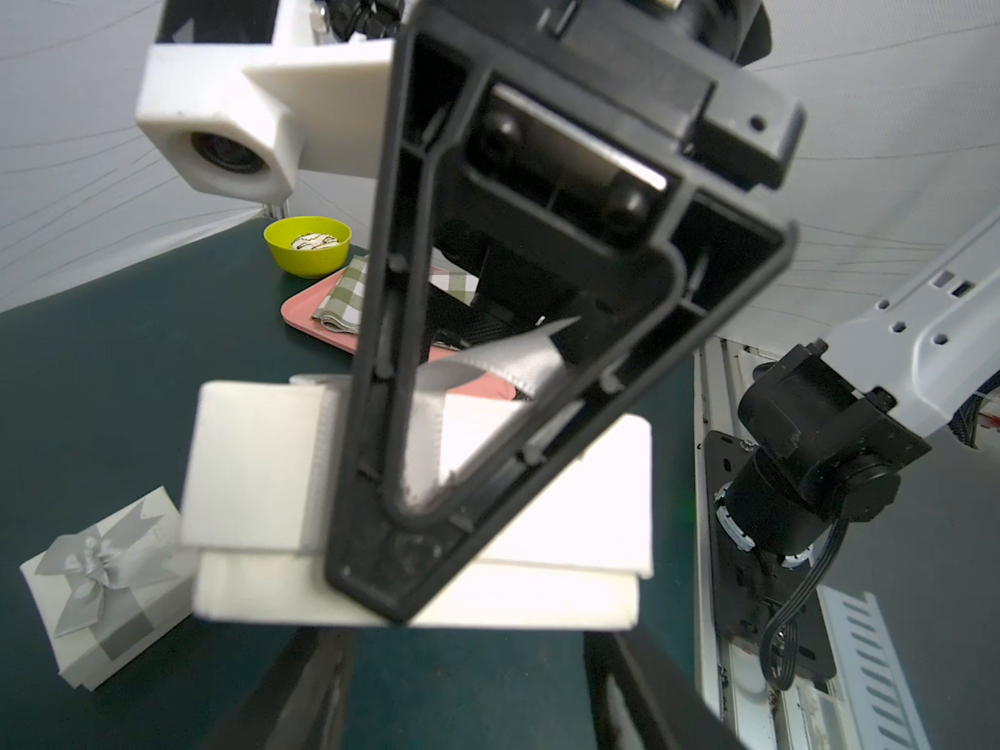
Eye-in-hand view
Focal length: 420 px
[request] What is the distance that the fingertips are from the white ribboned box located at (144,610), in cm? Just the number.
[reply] 23.5
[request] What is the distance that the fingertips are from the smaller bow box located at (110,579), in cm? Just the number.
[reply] 25.2
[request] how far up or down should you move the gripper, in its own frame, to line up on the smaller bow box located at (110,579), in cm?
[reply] down by 11.9
